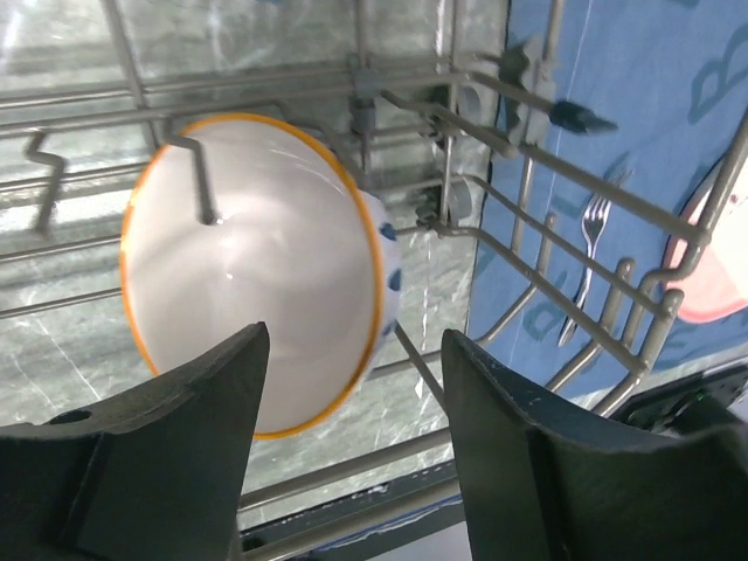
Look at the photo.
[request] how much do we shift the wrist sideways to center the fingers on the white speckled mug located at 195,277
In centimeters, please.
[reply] Roughly 6.8 centimeters left for the white speckled mug located at 195,277.
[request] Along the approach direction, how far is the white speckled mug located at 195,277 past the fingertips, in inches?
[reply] Still 1.6 inches.
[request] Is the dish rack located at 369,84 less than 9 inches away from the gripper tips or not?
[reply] yes
